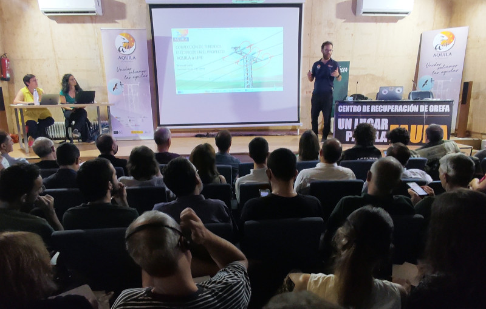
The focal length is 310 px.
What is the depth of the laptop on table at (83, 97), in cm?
532.0
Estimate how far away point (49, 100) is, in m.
5.086
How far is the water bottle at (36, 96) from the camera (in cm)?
511.7
